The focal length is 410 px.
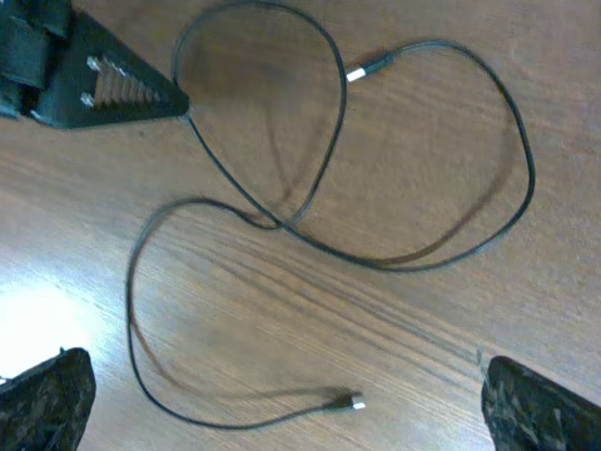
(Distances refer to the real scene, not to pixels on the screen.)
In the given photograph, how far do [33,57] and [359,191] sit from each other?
0.687 feet

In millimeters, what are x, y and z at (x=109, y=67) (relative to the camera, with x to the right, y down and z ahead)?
(-116, -97, 243)

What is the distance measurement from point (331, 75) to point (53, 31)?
0.597 ft

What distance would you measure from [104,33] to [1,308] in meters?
0.277

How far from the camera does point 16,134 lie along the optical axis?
0.371 meters

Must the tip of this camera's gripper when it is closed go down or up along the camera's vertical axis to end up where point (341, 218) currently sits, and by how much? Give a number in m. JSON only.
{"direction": "up", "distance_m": 0.040}

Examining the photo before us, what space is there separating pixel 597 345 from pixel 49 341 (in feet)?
1.357

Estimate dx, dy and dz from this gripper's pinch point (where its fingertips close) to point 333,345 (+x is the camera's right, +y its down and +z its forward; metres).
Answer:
(0.026, 0.051, 0.195)

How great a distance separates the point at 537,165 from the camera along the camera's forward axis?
0.268 meters

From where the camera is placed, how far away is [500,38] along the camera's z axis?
28.0 centimetres

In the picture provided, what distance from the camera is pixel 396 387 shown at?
0.914 feet

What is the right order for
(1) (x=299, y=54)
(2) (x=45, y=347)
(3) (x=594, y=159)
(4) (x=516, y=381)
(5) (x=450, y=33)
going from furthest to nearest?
(2) (x=45, y=347) → (1) (x=299, y=54) → (5) (x=450, y=33) → (3) (x=594, y=159) → (4) (x=516, y=381)

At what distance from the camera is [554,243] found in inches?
10.35

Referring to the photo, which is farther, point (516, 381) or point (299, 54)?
point (299, 54)

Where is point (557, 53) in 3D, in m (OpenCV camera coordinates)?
(0.171, -0.115, 0.271)

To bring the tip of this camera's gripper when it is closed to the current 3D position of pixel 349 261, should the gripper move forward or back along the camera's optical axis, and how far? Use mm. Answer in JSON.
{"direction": "forward", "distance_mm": 197}

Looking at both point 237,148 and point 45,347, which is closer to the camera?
point 237,148

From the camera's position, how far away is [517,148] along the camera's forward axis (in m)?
0.272

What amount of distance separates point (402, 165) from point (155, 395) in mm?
259

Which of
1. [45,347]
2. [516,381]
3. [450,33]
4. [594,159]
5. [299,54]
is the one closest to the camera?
[516,381]

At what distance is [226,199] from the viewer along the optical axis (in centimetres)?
31.7

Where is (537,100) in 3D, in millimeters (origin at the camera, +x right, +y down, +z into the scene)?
(158, -83, 272)

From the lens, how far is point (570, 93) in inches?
10.52

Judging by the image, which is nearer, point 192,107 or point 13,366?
point 192,107

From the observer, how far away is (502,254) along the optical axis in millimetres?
269

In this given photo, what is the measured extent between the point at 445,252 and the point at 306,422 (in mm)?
156

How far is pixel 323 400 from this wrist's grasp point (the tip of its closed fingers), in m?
0.215
